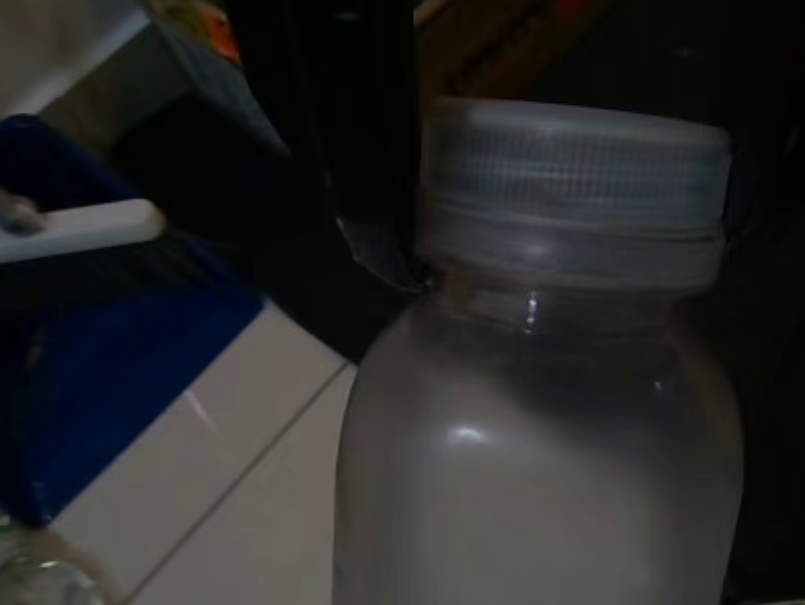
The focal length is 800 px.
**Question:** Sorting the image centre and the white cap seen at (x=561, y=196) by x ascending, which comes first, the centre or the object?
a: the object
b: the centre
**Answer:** b: the centre

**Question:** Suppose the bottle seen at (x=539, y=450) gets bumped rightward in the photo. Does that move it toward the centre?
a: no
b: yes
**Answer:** a: no

